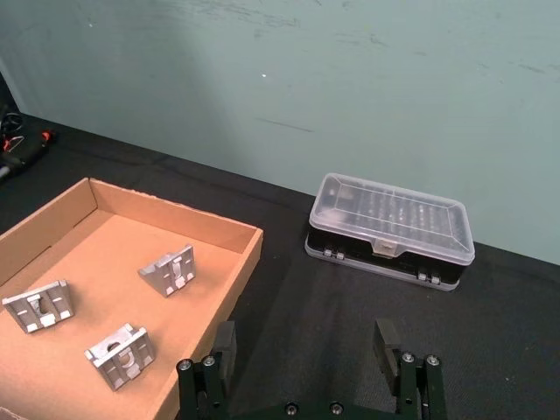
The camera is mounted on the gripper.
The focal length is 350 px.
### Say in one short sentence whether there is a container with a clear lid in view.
Yes, there is a container with a clear lid.

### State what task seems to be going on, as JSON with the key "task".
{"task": "probably picking up or sorting small metal parts with a gripper"}

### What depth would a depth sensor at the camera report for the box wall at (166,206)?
Looks like 34.8 cm.

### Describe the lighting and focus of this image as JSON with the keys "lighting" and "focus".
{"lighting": "moderate indoor light", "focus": "mostly clear, slightly soft"}

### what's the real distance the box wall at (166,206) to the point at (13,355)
It comes to 16.9 cm.

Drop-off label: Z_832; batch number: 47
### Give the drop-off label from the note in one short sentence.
The drop-off label is Z_832.

